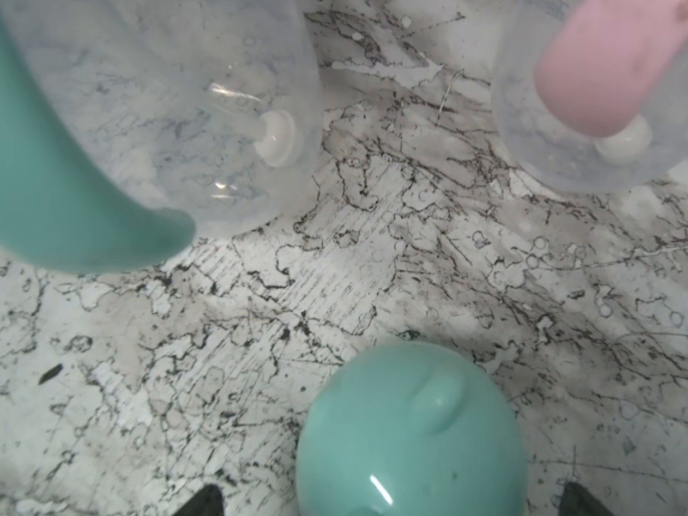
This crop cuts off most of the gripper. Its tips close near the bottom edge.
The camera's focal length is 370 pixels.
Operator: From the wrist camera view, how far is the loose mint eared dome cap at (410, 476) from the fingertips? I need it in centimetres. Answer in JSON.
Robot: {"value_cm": 1.9}
